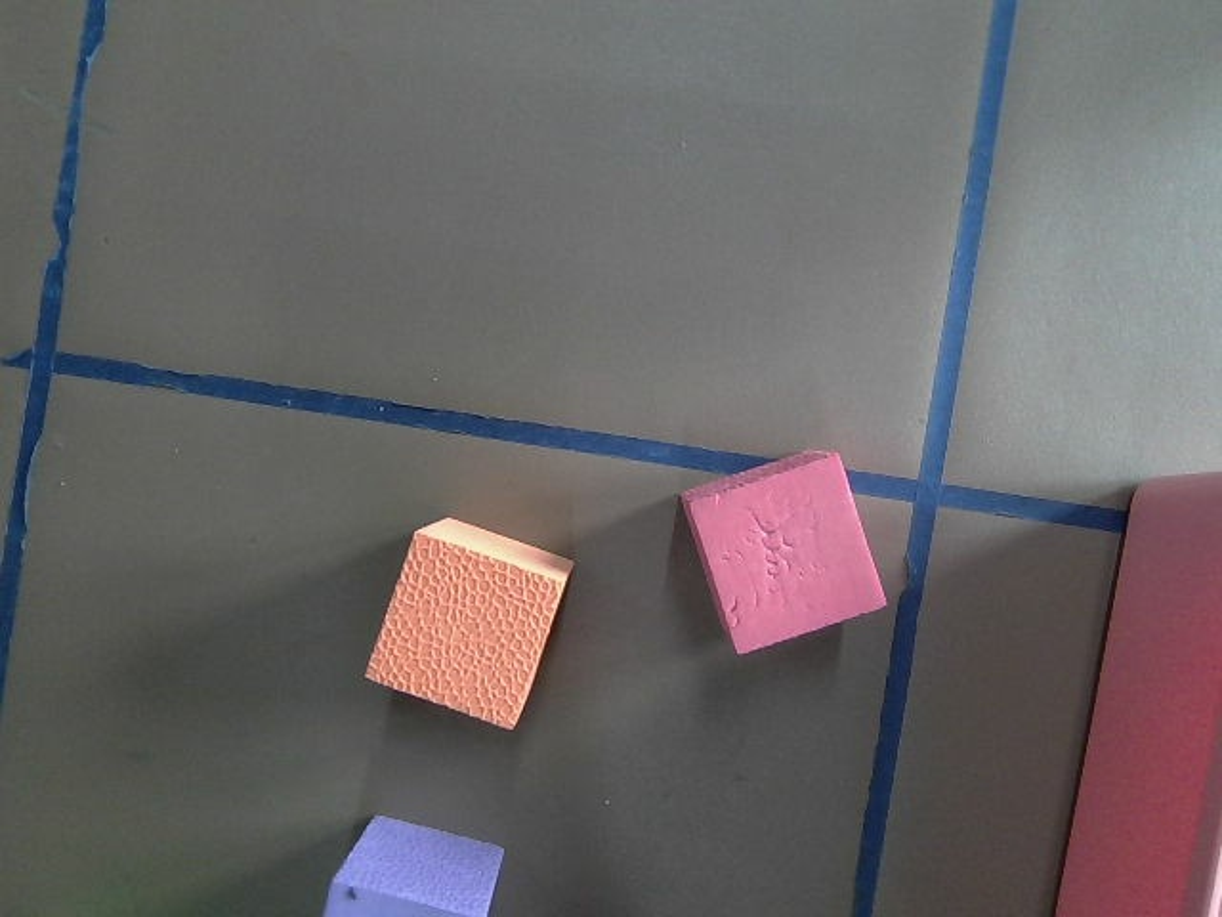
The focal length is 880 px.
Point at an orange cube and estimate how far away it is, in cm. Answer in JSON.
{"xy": [478, 593], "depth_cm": 33.4}
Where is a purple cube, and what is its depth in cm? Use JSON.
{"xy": [405, 870], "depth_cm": 35.7}
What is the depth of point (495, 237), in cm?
39.2
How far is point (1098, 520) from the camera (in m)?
0.389
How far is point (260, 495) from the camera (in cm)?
39.5
